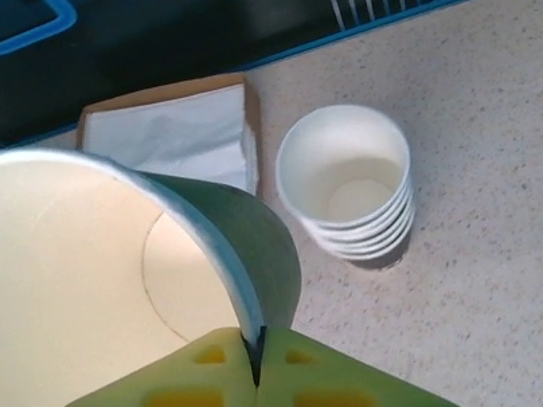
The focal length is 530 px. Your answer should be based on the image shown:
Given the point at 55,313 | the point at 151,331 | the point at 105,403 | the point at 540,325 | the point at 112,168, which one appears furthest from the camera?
the point at 540,325

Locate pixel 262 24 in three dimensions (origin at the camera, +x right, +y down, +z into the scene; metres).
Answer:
(-0.010, -0.208, 0.597)

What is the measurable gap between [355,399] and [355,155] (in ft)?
1.03

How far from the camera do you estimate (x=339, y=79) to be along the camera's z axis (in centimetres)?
59.3

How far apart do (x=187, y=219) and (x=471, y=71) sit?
53.0 centimetres

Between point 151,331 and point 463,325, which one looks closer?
point 151,331

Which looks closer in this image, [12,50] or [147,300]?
[147,300]

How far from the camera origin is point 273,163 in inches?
22.90

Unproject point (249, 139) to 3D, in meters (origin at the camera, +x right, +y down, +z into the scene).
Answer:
(-0.024, -0.069, 0.557)

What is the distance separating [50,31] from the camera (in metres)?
0.56

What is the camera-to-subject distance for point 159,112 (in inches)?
23.77

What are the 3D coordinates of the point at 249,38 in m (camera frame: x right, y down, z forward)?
(-0.027, -0.198, 0.615)

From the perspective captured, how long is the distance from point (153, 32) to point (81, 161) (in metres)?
0.53

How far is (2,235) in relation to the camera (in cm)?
12.8

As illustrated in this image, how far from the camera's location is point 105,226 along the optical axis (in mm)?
162

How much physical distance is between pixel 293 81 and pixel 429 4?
0.590ft

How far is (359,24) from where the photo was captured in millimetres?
621

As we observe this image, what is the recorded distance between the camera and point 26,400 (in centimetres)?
13.7

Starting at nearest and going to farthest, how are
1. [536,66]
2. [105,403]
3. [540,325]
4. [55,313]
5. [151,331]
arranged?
[105,403] < [55,313] < [151,331] < [540,325] < [536,66]

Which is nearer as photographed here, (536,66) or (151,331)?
(151,331)

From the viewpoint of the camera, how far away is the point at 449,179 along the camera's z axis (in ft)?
1.70

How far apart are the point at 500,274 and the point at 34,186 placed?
44.3 cm

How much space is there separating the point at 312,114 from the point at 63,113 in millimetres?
455
